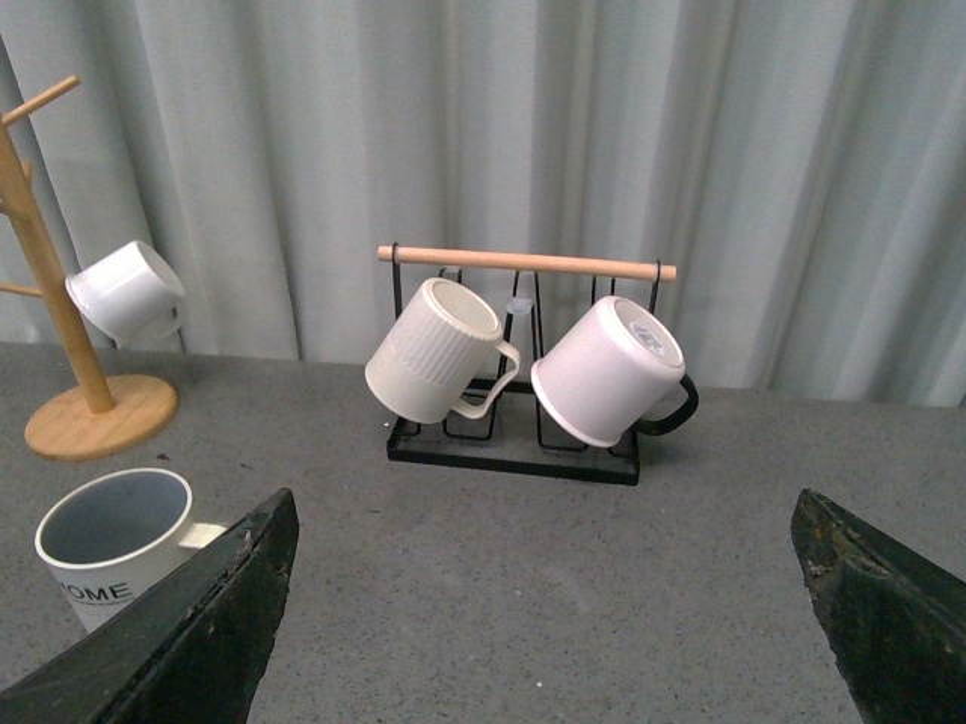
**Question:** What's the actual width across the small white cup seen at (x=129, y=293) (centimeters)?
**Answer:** 7.9

